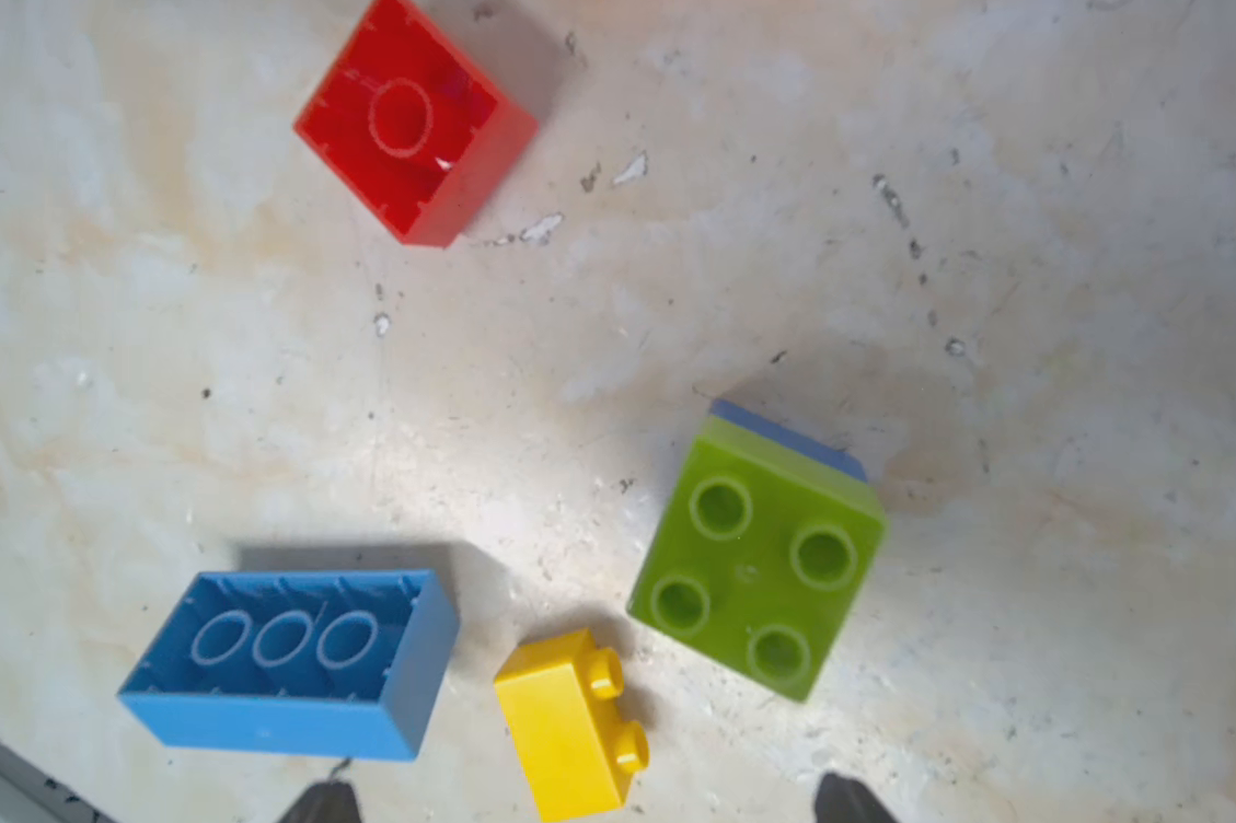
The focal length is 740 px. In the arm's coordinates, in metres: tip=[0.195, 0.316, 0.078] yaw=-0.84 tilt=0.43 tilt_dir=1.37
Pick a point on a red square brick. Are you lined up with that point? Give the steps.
Red square brick: at (416, 114)
Spot straight below the gripper: (674, 593)
Gap right in the picture ≈ -0.049 m
Gap up in the picture ≈ 0.091 m
Picture right, in the arm's axes = (cos(yaw), sin(yaw)) = (cos(-0.84), sin(-0.84)) = (0.667, -0.745)
Picture up, in the arm's axes = (-sin(yaw), cos(yaw)) = (0.745, 0.667)
Move = gap right * picture right + gap up * picture up = -0.049 * (0.667, -0.745) + 0.091 * (0.745, 0.667) = (0.035, 0.097) m
Goal = tip + move = (0.195, 0.316) + (0.035, 0.097) = (0.230, 0.413) m
Distance to move = sqrt(0.035^2 + 0.097^2) = 0.103 m
Lined up (within 0.02 m)? 0.103 >= 0.02, so no
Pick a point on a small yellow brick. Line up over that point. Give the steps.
Small yellow brick: at (574, 725)
Spot straight below the gripper: (674, 593)
Gap right in the picture ≈ -0.019 m
Gap up in the picture ≈ -0.022 m
Picture right, in the arm's axes = (cos(yaw), sin(yaw)) = (cos(-0.84), sin(-0.84)) = (0.667, -0.745)
Picture up, in the arm's axes = (-sin(yaw), cos(yaw)) = (0.745, 0.667)
Move = gap right * picture right + gap up * picture up = -0.019 * (0.667, -0.745) + (-0.022) * (0.745, 0.667) = (-0.029, -0.001) m
Goal = tip + move = (0.195, 0.316) + (-0.029, -0.001) = (0.166, 0.315) m
Distance to move = sqrt((-0.029)^2 + (-0.001)^2) = 0.029 m
Lined up before moving (within 0.02 m)? 0.029 >= 0.02, so no
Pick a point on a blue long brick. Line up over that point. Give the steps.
Blue long brick: at (290, 659)
Spot straight below the gripper: (674, 593)
Gap right in the picture ≈ -0.077 m
Gap up in the picture ≈ -0.012 m
Picture right, in the arm's axes = (cos(yaw), sin(yaw)) = (cos(-0.84), sin(-0.84)) = (0.667, -0.745)
Picture up, in the arm's axes = (-sin(yaw), cos(yaw)) = (0.745, 0.667)
Move = gap right * picture right + gap up * picture up = -0.077 * (0.667, -0.745) + (-0.012) * (0.745, 0.667) = (-0.060, 0.049) m
Goal = tip + move = (0.195, 0.316) + (-0.060, 0.049) = (0.135, 0.365) m
Distance to move = sqrt((-0.060)^2 + 0.049^2) = 0.077 m
Lined up before moving (within 0.02 m)? 0.077 >= 0.02, so no
